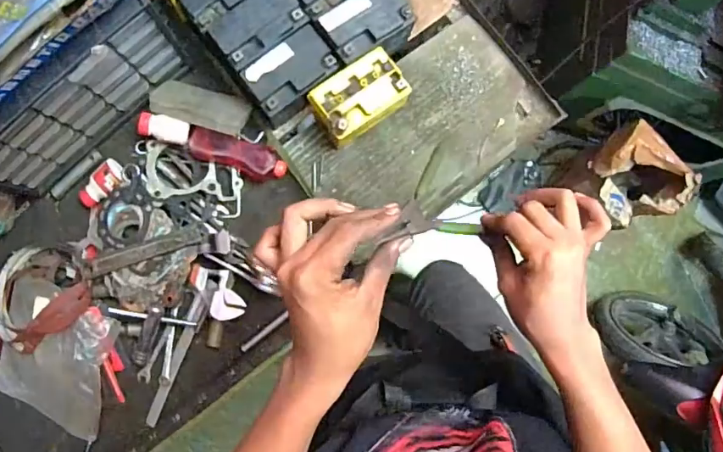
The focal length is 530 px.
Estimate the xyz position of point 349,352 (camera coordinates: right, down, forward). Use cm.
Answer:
(-0.9, 9.3, 37.8)

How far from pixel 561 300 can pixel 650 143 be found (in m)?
0.83

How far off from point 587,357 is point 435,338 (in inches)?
10.17

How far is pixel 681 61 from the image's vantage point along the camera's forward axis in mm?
945

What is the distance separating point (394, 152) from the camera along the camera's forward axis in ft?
2.27

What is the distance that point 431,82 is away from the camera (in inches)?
27.80

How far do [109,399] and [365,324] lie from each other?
456mm

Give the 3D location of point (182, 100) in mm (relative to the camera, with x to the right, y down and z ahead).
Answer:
(-234, -163, 641)

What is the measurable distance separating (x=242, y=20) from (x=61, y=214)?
36.4 centimetres

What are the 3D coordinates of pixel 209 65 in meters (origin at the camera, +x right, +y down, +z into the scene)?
(-0.204, -0.214, 0.659)

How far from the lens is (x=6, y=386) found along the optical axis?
2.040ft

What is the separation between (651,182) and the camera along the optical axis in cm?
118.9

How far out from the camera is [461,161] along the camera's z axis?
2.283 feet

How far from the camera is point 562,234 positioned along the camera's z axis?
1.319 ft

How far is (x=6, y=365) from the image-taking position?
62.8 centimetres

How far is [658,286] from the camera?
1437 millimetres
